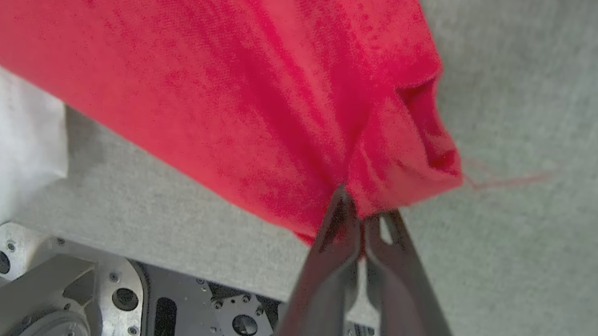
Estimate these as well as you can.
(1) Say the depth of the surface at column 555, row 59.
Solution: about 0.090 metres
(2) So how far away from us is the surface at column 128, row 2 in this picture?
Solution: about 0.113 metres
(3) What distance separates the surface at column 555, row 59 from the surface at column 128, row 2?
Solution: about 0.115 metres
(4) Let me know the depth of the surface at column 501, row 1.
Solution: about 0.089 metres
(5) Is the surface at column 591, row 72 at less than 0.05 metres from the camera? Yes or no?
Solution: no
